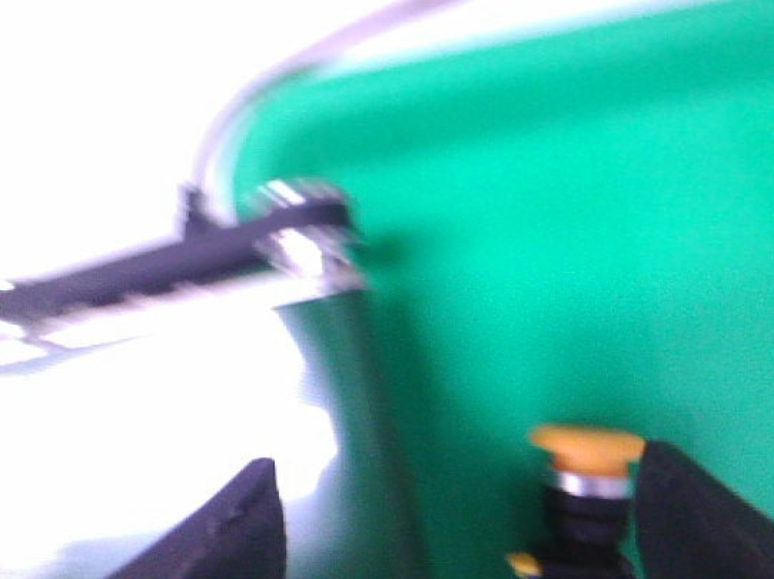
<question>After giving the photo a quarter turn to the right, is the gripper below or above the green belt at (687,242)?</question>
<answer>Above</answer>
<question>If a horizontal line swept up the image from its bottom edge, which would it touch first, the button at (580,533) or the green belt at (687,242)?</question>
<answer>The button</answer>
